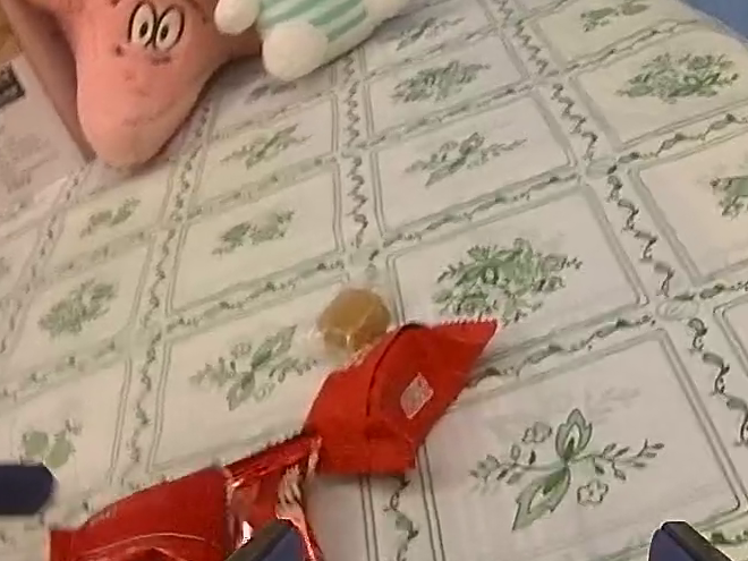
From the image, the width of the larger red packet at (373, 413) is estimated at 3.1 centimetres.
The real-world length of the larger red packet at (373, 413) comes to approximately 5.6 centimetres.
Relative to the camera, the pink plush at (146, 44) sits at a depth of 49.5 centimetres.
